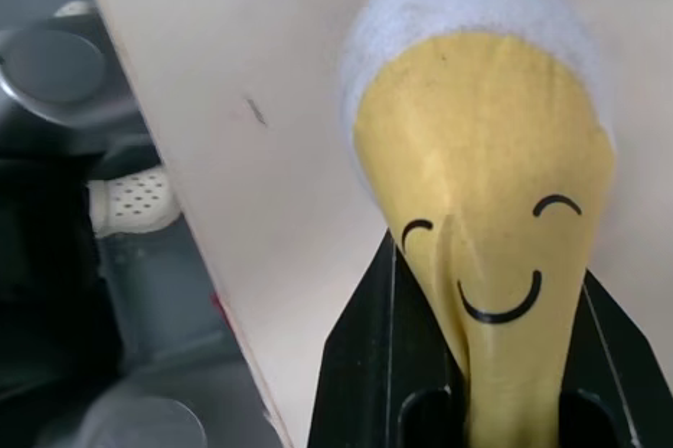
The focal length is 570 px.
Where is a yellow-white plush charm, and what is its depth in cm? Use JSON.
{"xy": [477, 124], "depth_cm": 6.4}
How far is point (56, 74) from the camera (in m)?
0.347
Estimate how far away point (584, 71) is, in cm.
7.2
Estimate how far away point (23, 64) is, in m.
0.335
